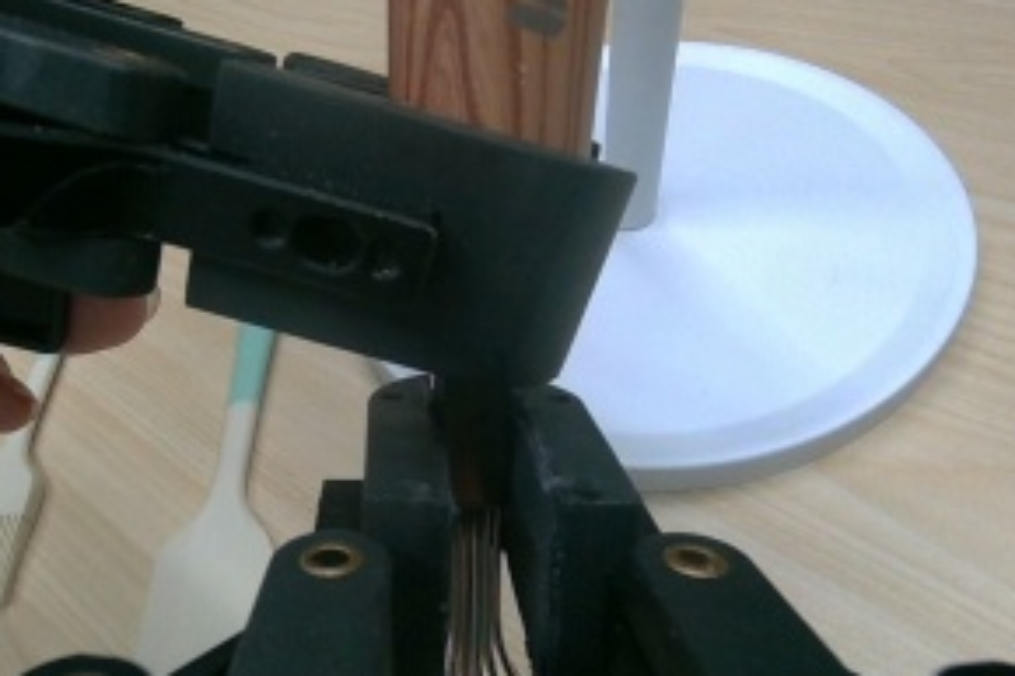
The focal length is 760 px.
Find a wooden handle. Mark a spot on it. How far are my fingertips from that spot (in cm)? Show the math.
Where the fingertips would meet: at (461, 435), depth ≈ 11.2 cm
Wooden handle: at (491, 33), depth ≈ 8.1 cm
Ahead = object depth − fingertip depth = 8.1 − 11.2 = -3.1 cm
Right of the fingertips ≈ 0.1 cm
Down from the fingertips ≈ -4.5 cm
Total distance = √(ahead² + right² + down²) = √((-3.1)² + 0.1² + (-4.5)²) = 5.5 cm
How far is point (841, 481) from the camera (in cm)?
21.0
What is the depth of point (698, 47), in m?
0.31
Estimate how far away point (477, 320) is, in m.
0.08
